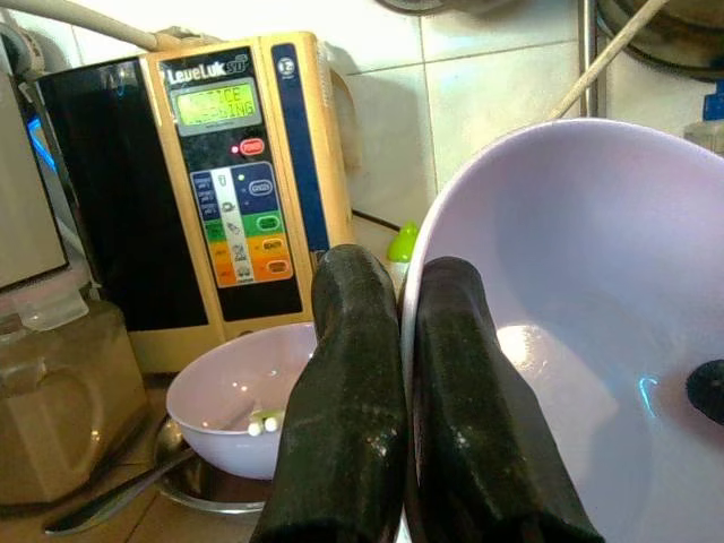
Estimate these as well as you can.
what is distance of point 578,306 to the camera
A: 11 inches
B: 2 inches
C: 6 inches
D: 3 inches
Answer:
C
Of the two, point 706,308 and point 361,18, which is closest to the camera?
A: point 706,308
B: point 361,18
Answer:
A
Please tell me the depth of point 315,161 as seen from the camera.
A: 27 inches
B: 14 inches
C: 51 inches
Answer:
B
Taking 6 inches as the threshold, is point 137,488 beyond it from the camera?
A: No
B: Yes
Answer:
B
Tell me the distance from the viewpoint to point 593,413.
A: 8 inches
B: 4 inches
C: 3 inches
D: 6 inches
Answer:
D
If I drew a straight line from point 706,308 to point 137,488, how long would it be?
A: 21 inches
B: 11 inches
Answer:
B
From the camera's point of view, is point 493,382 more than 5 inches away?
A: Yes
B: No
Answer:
B
